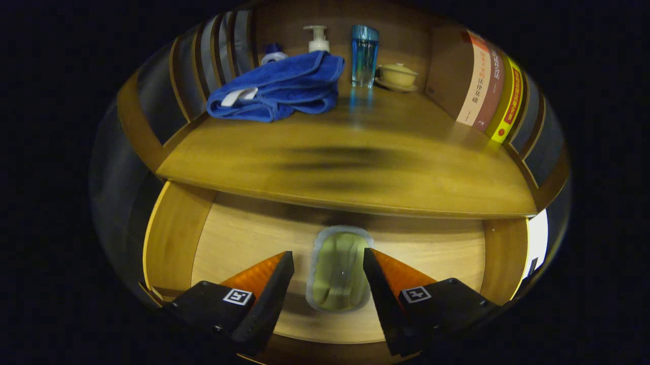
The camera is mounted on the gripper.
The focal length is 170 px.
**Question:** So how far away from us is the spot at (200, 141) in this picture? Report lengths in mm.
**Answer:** 163 mm

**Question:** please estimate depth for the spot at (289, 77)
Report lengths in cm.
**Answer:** 14.6 cm

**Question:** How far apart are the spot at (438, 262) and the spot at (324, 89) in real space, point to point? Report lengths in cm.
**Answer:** 29.6 cm

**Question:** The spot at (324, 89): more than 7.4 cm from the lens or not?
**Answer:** yes

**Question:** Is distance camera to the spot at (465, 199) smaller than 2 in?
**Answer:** no

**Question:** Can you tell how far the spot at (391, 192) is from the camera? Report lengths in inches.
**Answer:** 4.4 in

